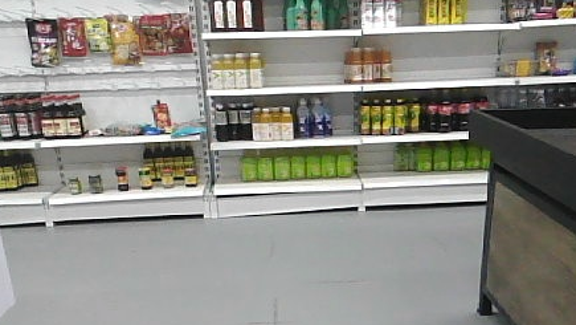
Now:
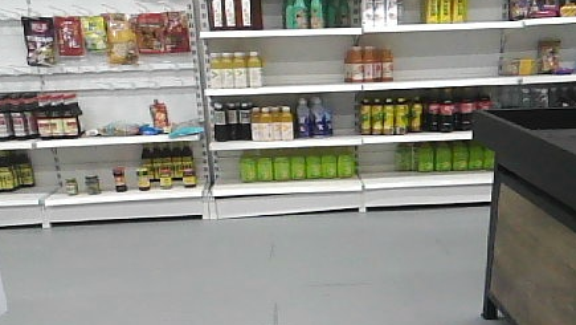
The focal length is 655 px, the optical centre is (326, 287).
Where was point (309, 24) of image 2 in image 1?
[309, 26]
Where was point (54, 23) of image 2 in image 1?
[58, 24]
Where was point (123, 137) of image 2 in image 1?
[126, 137]
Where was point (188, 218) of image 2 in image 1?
[190, 217]
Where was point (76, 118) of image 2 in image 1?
[79, 118]
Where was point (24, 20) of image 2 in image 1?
[28, 22]
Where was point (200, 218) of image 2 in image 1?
[201, 217]
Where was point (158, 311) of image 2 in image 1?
[160, 306]
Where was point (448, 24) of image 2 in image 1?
[446, 26]
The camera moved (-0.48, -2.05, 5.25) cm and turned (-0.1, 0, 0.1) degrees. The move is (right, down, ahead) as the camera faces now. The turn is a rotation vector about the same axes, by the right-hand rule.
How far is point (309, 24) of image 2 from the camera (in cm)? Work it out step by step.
Match in image 1: (309, 26)
Lens distortion: small
With the camera's turn undone = (309, 26) rotated by (0.1, 0, -0.1) degrees = (309, 25)
Parallax in y = 25 - 24 = 1 px, too small to triangulate
Depth ~ 369.6 cm
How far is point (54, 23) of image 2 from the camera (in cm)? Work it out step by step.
Match in image 1: (58, 24)
Lens distortion: small
With the camera's turn undone = (58, 24) rotated by (0.1, 0, -0.1) degrees = (57, 23)
Parallax in x = 57 - 54 = 3 px, too small to triangulate
Depth ~ 379.6 cm
